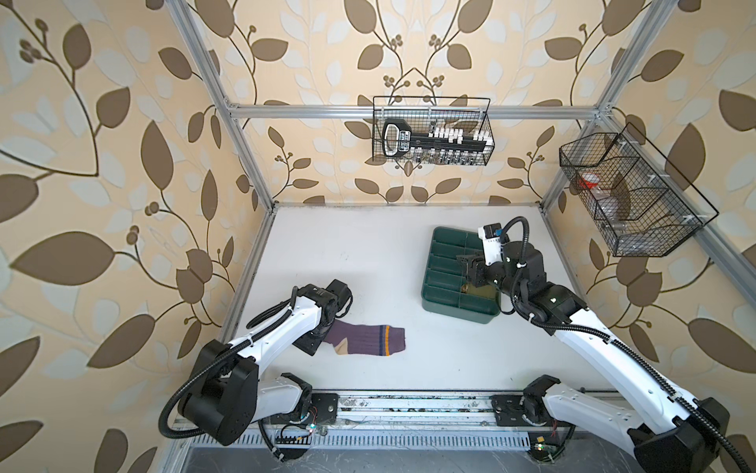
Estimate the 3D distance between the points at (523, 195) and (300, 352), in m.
1.032
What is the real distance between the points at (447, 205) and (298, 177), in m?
0.623
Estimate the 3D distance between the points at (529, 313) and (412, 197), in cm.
79.3
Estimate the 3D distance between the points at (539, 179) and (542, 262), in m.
0.736
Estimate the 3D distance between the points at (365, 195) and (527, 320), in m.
0.842
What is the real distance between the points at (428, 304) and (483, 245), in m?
0.288
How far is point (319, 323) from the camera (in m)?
0.602
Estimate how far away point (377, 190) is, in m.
1.214
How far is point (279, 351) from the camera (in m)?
0.506
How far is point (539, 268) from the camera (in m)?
0.543
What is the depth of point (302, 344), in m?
0.724
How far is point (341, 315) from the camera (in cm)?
71.8
